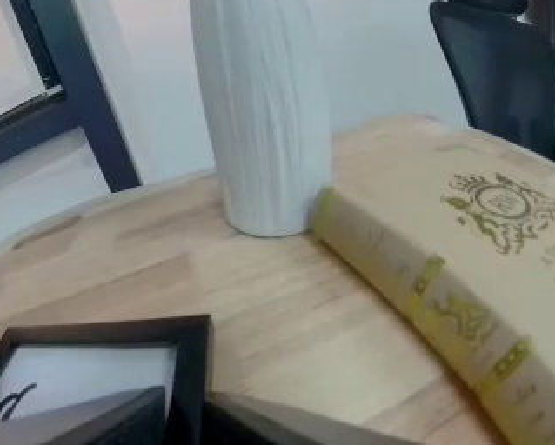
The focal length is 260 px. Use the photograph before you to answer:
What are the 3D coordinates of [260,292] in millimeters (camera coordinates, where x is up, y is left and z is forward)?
(-42, 9, 155)

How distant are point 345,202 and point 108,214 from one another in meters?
0.264

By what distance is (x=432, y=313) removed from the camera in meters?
0.112

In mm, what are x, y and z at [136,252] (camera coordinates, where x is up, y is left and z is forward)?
(-24, 118, 199)

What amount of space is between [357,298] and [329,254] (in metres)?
0.040

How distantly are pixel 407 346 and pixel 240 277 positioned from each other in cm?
10.3

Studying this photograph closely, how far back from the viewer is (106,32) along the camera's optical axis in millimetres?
455

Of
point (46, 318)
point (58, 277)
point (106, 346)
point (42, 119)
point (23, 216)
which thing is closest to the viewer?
point (106, 346)

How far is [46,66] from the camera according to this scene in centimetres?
37.7

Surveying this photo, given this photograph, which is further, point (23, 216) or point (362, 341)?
point (23, 216)

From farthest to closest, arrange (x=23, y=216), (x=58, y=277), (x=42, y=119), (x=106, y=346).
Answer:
(x=23, y=216)
(x=42, y=119)
(x=58, y=277)
(x=106, y=346)

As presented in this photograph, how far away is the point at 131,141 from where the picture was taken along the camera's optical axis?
57.5 cm

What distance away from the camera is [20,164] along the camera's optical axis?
0.460 metres

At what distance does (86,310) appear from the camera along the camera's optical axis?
0.144 metres

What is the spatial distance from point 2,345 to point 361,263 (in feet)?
0.760

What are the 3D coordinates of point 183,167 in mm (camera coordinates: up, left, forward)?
(151, 239, 662)

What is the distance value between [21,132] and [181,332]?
0.644m

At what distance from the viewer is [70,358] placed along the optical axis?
0.327 ft

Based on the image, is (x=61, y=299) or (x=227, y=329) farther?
(x=61, y=299)

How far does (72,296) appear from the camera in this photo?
155 mm

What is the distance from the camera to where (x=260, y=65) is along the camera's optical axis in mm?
143

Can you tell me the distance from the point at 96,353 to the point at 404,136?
443 millimetres
